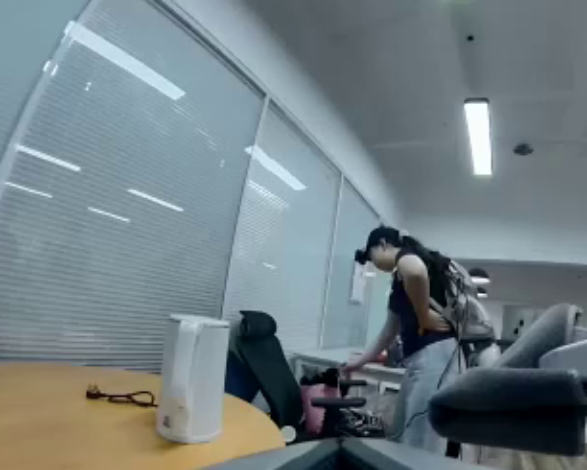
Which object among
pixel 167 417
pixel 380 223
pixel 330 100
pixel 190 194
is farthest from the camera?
pixel 380 223

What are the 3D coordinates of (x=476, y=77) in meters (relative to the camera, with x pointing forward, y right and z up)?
(2.492, 1.729, 1.675)

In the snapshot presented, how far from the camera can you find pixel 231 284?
158.2 cm

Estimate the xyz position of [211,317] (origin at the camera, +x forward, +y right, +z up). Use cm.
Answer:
(146.8, -43.3, -41.5)

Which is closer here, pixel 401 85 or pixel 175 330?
pixel 175 330

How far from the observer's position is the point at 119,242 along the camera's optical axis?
3.706 feet

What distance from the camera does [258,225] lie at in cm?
178.8

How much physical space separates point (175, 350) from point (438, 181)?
4463 millimetres

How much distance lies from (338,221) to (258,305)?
1217 mm

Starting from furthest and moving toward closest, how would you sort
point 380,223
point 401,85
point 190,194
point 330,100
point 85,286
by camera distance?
point 380,223, point 401,85, point 330,100, point 190,194, point 85,286

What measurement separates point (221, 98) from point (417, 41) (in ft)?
6.483

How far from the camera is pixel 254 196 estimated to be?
1.767 metres

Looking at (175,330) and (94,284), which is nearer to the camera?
(175,330)

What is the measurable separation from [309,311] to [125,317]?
4.589 ft

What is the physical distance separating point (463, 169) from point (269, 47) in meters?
3.060

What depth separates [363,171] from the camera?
309.2 centimetres

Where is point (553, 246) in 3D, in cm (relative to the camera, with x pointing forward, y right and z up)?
(310.6, 357.0, 2.3)

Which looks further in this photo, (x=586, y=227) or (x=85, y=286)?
(x=586, y=227)

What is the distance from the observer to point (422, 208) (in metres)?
4.243

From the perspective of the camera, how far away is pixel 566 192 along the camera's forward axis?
10.492 feet

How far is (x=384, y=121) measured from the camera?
135.65 inches

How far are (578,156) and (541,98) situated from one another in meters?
1.173

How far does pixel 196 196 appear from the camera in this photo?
1.446m
